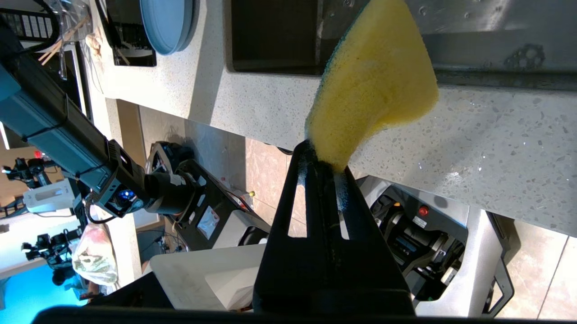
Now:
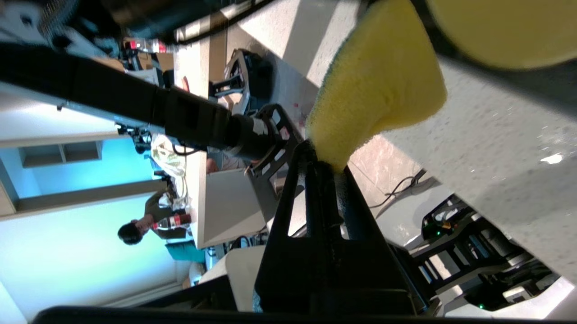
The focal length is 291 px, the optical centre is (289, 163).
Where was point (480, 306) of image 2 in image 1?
[429, 299]
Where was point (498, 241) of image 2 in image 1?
[419, 234]
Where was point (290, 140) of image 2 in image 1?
[207, 185]
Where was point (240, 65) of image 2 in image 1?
[159, 156]
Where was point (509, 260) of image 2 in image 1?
[432, 246]
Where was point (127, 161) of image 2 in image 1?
[42, 298]
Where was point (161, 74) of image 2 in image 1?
[75, 181]
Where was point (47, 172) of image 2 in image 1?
out of view
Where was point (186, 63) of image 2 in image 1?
hidden
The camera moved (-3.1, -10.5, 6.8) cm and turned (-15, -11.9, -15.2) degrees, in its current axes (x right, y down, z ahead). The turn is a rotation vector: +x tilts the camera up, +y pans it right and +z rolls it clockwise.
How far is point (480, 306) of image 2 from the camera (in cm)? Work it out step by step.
In image 1: (429, 299)
Lens distortion: small
With the camera's turn undone = (429, 299) rotated by (15, 11.9, 15.2) degrees = (459, 264)
Disparity in y = 264 - 306 = -42 px
Pixels from centre = 264 - 163 = 101 px
Depth = (focal length · move down - pixels from centre · move ahead) / disparity = (291 · (-10.5) - 101 · 6.8) / (-42) = (-3055.5 - 686.8) / (-42) = -3742.3 / (-42) = 89.1 cm
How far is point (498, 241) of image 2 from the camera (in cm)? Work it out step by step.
In image 1: (419, 234)
Lens distortion: small
With the camera's turn undone = (419, 234) rotated by (15, 11.9, 15.2) degrees = (475, 202)
Disparity in y = 202 - 241 = -39 px
Pixels from centre = 202 - 163 = 39 px
Depth = (focal length · move down - pixels from centre · move ahead) / disparity = (291 · (-10.5) - 39 · 6.8) / (-39) = (-3055.5 - 265.2) / (-39) = -3320.7 / (-39) = 85.1 cm
